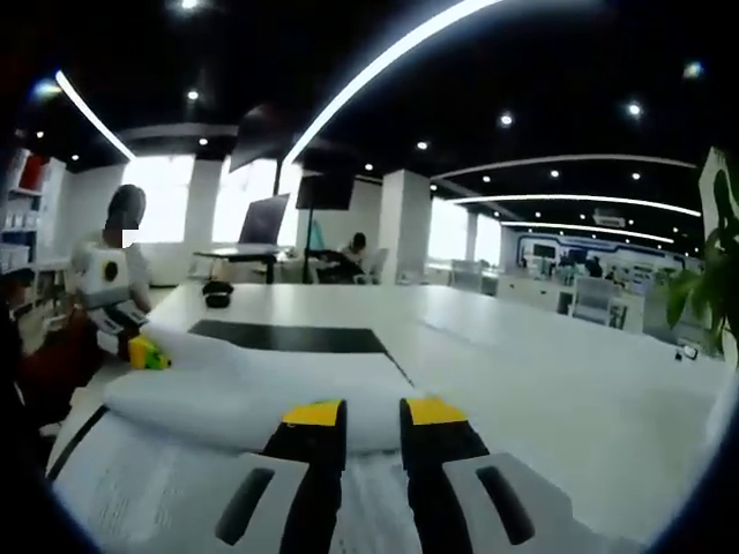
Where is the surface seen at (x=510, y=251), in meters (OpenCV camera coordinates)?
(3.399, -0.868, 5.329)

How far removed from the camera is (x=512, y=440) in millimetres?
154

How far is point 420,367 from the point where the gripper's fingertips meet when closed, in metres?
0.19

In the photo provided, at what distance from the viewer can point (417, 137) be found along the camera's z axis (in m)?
3.34

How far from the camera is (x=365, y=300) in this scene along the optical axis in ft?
2.35

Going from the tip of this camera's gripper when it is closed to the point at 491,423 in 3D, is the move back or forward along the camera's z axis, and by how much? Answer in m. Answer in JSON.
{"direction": "forward", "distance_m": 0.056}

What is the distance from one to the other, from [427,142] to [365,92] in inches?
50.80

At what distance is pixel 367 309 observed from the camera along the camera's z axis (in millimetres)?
604

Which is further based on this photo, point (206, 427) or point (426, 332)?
point (426, 332)

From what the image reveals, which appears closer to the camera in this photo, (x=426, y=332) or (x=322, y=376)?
(x=322, y=376)

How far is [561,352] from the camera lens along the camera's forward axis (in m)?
0.35

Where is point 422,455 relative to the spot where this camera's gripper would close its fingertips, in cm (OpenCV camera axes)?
(0.4, -0.1, -6.3)

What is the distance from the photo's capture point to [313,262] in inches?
90.18

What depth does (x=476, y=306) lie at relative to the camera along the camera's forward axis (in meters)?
0.76

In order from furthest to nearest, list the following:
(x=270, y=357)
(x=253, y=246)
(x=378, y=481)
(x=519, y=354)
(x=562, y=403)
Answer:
(x=253, y=246), (x=519, y=354), (x=270, y=357), (x=562, y=403), (x=378, y=481)

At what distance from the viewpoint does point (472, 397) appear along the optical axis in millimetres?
230

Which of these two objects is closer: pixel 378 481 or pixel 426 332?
pixel 378 481

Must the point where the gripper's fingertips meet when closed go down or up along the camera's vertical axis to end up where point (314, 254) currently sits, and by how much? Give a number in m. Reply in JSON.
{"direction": "up", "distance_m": 0.328}

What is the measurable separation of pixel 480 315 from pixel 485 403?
45.0 centimetres

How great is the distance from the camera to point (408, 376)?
0.28 meters

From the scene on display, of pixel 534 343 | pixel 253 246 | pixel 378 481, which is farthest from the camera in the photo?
pixel 253 246

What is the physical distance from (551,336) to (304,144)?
3867 millimetres

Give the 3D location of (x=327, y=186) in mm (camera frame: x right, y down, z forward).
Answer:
(-395, -862, 1968)

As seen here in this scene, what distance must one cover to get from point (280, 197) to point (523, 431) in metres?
1.03

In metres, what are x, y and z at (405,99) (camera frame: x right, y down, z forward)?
(0.413, -2.355, 2.417)

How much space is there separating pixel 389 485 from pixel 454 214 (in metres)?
5.90

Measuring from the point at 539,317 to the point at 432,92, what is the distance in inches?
112.72
